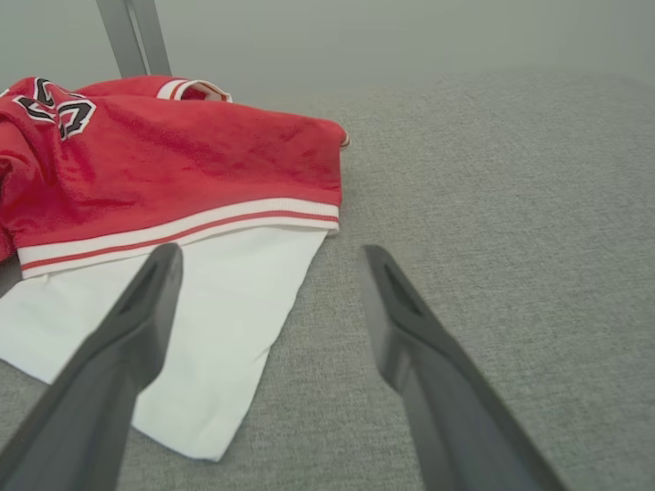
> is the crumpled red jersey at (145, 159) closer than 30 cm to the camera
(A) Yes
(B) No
A
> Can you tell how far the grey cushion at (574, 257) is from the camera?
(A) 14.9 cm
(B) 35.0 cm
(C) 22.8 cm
C
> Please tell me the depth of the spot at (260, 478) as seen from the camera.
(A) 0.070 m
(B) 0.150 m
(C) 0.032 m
B
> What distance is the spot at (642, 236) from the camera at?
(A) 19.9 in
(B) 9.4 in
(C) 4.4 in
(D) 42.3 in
B
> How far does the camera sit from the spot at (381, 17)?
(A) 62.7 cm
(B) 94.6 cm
A
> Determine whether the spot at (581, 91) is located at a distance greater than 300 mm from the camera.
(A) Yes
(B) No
A
